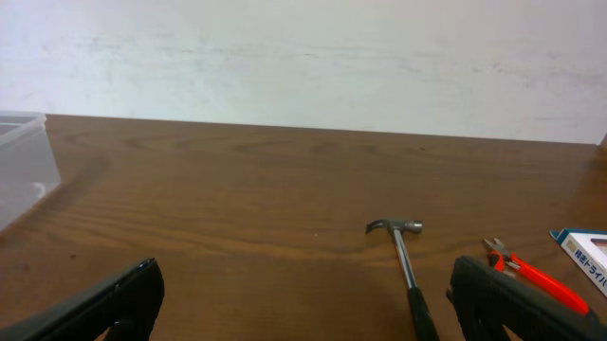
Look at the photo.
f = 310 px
**How far is the pliers at (503, 259) displaced sideways from the gripper fingers? (in inches) Roughly is fine.**
8 inches to the right

**Please say if the container at (30, 178) is on the left or right of the tool.**
left

**Work out how far left or right the hammer at (396, 225) is from the claw. (in inches) Roughly is fine.**
4 inches to the right

**Given the gripper's current pointing direction, how far ahead of the fingertips is the pliers at (503, 259)? (in inches) Roughly is fine.**
approximately 7 inches

